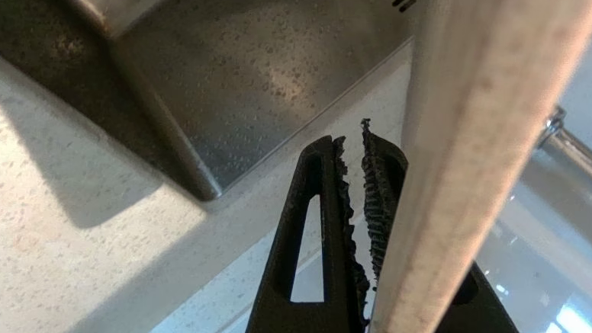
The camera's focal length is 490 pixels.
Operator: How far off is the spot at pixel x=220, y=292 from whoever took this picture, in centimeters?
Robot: 45.2 centimeters
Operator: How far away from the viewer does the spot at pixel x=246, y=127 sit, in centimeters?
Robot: 41.0 centimeters
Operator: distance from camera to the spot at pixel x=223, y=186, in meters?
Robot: 0.394 meters
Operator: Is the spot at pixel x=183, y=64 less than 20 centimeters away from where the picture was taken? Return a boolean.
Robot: false
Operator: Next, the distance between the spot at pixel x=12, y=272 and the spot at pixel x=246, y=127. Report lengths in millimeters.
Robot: 201 millimeters
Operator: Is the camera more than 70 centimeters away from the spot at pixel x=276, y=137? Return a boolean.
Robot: false
